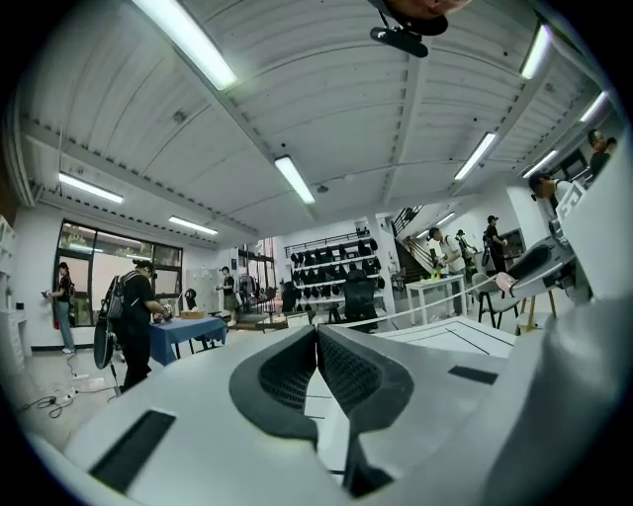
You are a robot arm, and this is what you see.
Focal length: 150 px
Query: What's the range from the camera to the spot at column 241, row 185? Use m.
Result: roughly 2.392 m
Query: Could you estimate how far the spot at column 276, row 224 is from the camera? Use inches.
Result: roughly 170.8 in
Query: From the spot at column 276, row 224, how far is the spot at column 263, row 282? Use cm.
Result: roughly 216.7 cm
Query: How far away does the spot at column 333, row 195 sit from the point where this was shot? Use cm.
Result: roughly 321.6 cm
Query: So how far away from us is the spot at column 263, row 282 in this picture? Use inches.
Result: roughly 202.6 in
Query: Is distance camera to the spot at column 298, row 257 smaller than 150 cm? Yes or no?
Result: no
